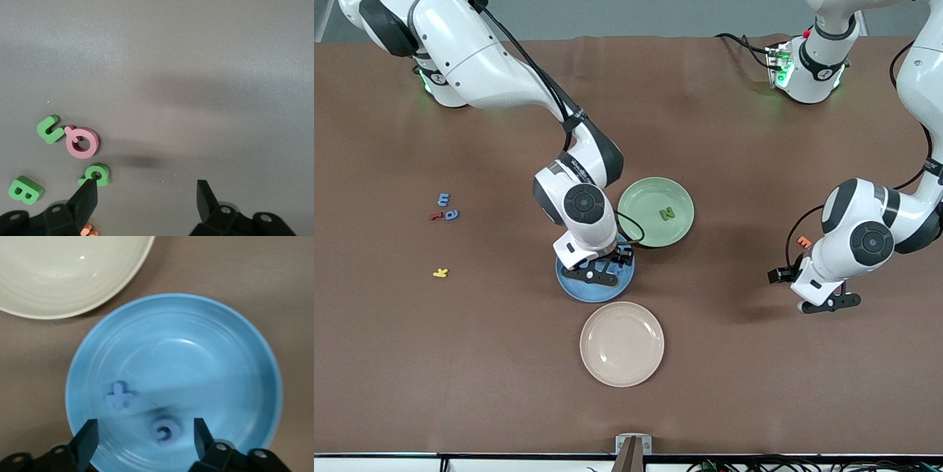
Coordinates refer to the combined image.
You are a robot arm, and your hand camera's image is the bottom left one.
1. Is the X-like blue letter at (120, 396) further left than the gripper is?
Yes.
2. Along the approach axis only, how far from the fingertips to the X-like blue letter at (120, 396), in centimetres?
Approx. 3.5 centimetres.
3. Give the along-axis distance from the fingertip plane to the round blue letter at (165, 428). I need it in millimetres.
Approx. 35 millimetres.
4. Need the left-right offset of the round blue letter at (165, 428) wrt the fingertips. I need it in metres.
Right by 0.019 metres.
